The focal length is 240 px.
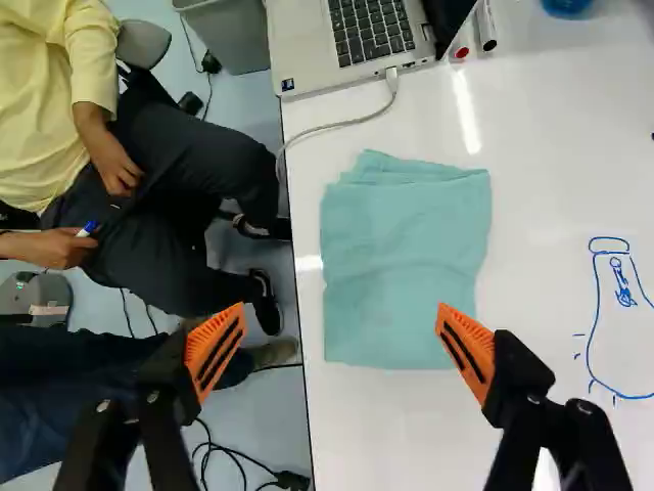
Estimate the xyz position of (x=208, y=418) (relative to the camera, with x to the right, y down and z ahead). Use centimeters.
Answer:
(-56.6, 72.6, 107.3)

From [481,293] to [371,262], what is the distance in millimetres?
127

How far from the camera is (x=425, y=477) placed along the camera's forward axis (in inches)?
9.78

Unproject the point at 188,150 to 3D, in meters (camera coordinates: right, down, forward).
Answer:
(-0.325, -0.227, 0.533)

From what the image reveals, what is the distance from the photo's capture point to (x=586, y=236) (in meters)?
0.264

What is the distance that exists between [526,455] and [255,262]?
1153mm

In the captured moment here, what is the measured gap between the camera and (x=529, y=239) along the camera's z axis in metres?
0.273

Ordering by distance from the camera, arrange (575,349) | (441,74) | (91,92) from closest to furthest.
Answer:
(575,349), (441,74), (91,92)

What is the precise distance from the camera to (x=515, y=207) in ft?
0.922

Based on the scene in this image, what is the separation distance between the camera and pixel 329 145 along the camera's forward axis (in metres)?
0.330

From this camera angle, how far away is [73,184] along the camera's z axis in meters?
0.537

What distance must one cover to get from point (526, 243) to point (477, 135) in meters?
0.144

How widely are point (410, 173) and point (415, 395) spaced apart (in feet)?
0.823

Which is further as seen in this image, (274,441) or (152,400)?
(274,441)

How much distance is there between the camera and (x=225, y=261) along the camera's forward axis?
1.168 metres

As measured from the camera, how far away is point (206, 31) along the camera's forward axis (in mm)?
1065

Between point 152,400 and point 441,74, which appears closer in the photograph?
point 152,400

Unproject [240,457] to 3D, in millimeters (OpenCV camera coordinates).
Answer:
(-405, 855, 1019)

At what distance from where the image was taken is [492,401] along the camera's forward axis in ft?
0.377

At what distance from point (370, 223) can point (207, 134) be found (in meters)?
0.465

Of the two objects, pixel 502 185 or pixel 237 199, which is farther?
pixel 237 199

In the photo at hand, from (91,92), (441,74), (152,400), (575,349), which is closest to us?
(152,400)

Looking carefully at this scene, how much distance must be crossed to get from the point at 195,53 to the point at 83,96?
129.2 cm
